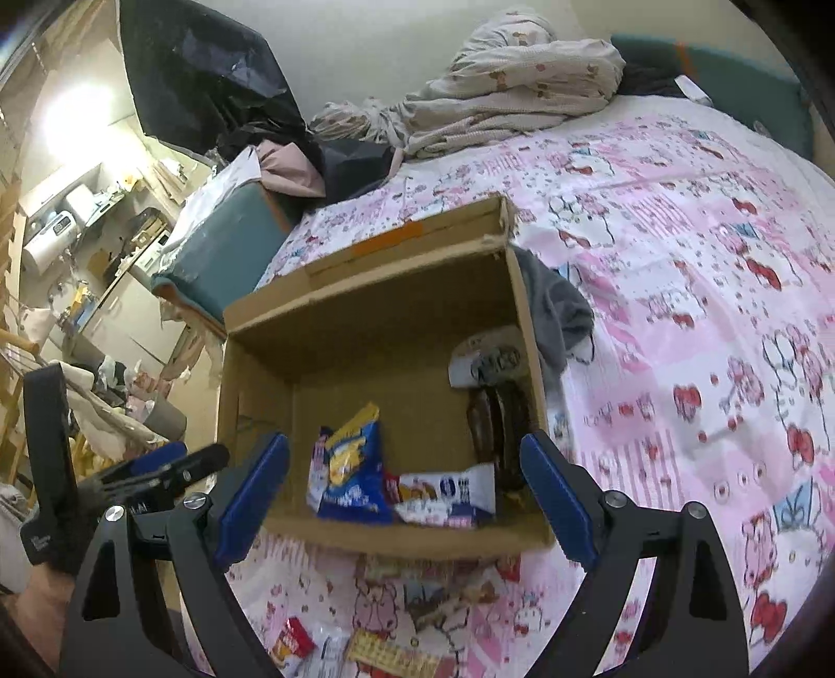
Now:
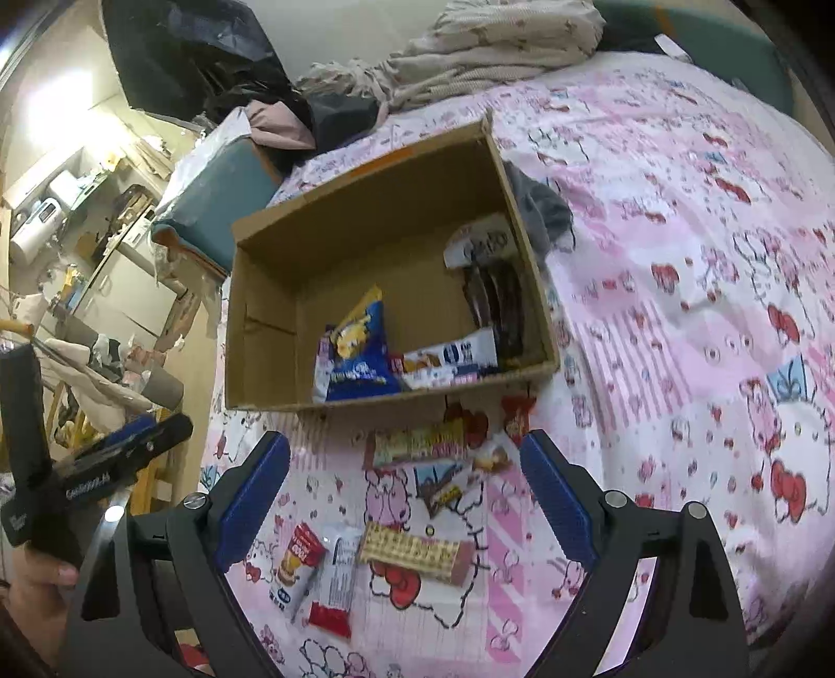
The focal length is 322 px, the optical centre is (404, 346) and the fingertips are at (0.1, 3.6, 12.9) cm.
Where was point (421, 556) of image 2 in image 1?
[404, 664]
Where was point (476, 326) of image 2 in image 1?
[477, 458]
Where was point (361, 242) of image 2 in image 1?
[362, 342]
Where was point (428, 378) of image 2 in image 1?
[422, 513]
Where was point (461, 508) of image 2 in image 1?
[446, 628]
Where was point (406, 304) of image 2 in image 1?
[406, 420]
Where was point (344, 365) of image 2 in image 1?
[336, 490]
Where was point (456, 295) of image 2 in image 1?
[459, 417]
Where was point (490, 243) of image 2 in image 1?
[501, 360]
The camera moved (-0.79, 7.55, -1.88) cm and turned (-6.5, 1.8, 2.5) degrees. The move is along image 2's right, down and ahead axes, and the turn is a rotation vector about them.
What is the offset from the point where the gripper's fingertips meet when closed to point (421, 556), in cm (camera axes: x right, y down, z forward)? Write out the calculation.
Same point in image 1: (404, 664)
Lens distortion: too large to triangulate
Depth ≈ 20.8 cm
Right of the camera ≈ 1.3 cm
Down from the camera ≈ 16.0 cm
Offset = (right, down, depth) - fingertips = (1.3, 16.0, 20.8) - (0.1, 3.6, 12.9) = (1.2, 12.4, 7.9) cm
Between the fingers? no
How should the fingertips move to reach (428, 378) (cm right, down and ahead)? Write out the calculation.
Same point in image 1: (422, 513)
Lens distortion: too large to triangulate
Depth ≈ 25.8 cm
Right of the camera = (x - centre x) × depth / focal length = (428 - 404) × 25.8 / 322 = 1.9 cm
Down from the camera = (y - centre y) × depth / focal length = (378 - 346) × 25.8 / 322 = 2.6 cm
Offset = (right, down, depth) - fingertips = (1.9, 2.6, 25.8) - (0.1, 3.6, 12.9) = (1.8, -1.0, 12.9) cm
Between the fingers? no
